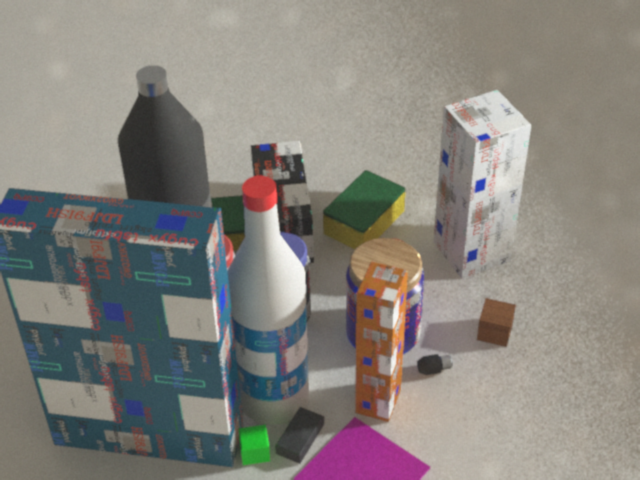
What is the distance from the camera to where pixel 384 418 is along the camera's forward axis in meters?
1.178

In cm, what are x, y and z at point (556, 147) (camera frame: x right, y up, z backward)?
(31.4, 12.3, -149.4)

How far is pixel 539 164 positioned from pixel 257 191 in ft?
1.937

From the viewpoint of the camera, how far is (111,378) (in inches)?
42.05

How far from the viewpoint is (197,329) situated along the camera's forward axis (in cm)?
99.7

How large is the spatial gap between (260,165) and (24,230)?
1.507 ft

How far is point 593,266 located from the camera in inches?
52.65

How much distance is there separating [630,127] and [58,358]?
852 mm

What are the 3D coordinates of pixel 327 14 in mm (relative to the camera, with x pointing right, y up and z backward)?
(12, 346, -1727)

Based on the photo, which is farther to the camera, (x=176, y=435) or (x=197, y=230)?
(x=176, y=435)

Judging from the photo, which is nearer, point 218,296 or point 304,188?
point 218,296

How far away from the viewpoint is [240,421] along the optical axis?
45.62 inches

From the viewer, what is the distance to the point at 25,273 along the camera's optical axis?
38.57 inches

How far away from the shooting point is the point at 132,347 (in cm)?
103.0

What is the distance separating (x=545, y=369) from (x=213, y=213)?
1.518ft

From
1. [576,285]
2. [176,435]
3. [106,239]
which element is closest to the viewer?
[106,239]

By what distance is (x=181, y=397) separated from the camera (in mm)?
1072

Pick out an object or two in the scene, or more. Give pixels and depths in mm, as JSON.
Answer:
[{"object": "cube", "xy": [254, 444], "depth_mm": 1129}]
